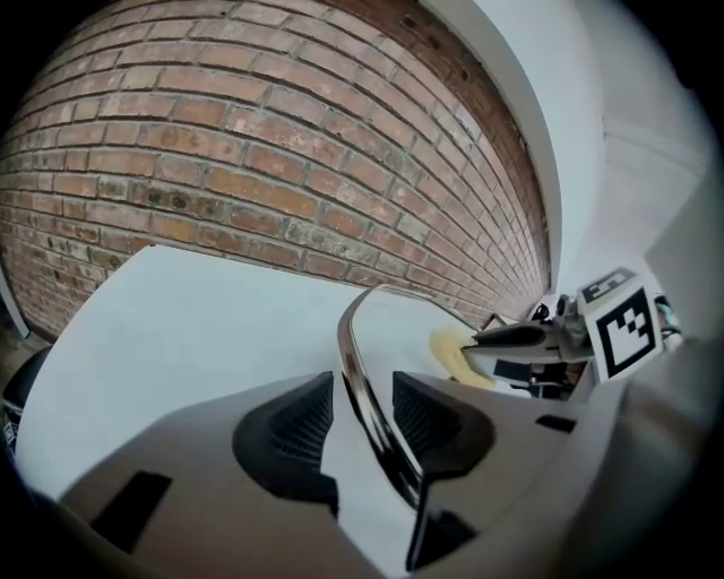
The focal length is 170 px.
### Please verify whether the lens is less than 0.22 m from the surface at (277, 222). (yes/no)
No.

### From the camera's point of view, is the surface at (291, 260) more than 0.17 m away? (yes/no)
Yes.

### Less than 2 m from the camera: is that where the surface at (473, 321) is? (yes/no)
Yes.

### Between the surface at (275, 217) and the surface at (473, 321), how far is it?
1.243 m.

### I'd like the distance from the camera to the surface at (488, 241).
0.617 m.

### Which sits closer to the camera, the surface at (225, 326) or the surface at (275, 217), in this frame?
The surface at (225, 326).

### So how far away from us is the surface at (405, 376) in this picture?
0.090 m.

